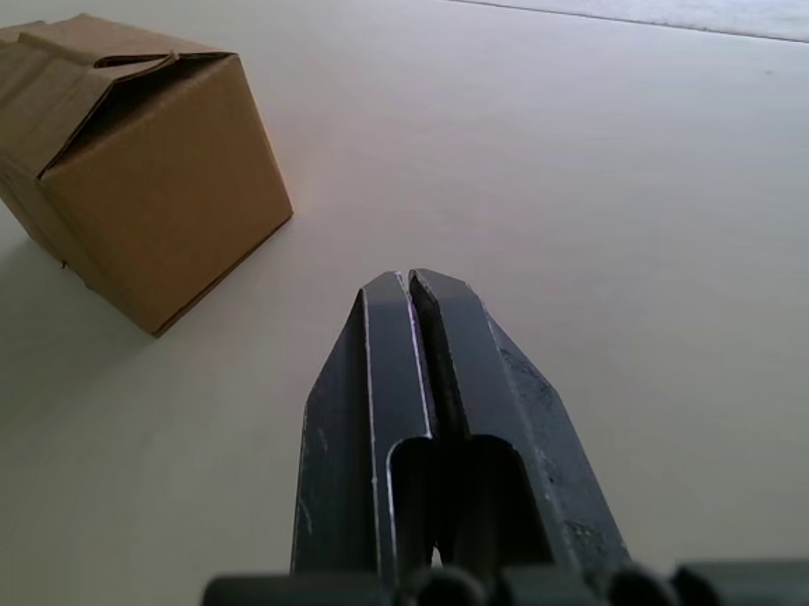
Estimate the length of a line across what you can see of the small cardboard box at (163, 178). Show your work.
Real size: about 11.5 cm
Opposite edges: (27, 26), (238, 262)
Size in pixels = sqrt((238 - 27)^2 + (262 - 26)^2) = 317 px
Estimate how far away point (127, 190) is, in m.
0.156
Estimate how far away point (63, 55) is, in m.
0.166
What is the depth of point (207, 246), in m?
0.184
